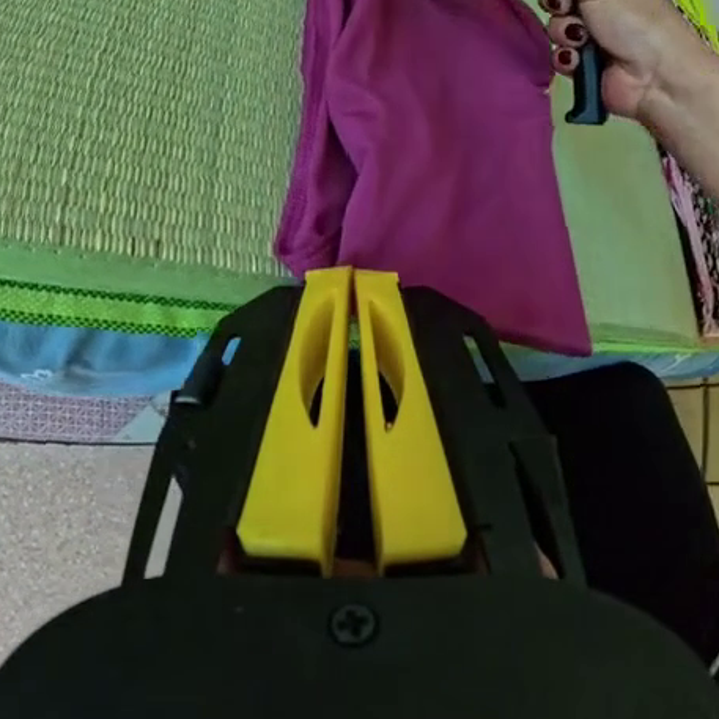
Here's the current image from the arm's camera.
Say the depth of the spot at (x=7, y=243). Reply in plain English.
=> The distance between the camera and the spot at (x=7, y=243) comes out to 14.0 centimeters.
Tell me the distance between the camera and the spot at (x=461, y=55). Reply in plain English.
=> Relative to the camera, the spot at (x=461, y=55) sits at a depth of 31.2 centimeters.
Please compute the straight-line distance between the spot at (x=19, y=74) and the spot at (x=693, y=417). Reply in plain English.
=> In the real scene, the spot at (x=19, y=74) and the spot at (x=693, y=417) are separated by 219.0 centimeters, point to point.
Checking: how far is the spot at (x=693, y=417) from my camera right now? Reply in plain English.
=> The spot at (x=693, y=417) appears at a camera distance of 159.5 centimeters.
Check if the spot at (x=457, y=232) is closer to camera than the spot at (x=140, y=96).
=> no
Camera distance of the spot at (x=19, y=74)? Reply in plain English.
=> The spot at (x=19, y=74) is at a depth of 13.8 centimeters.
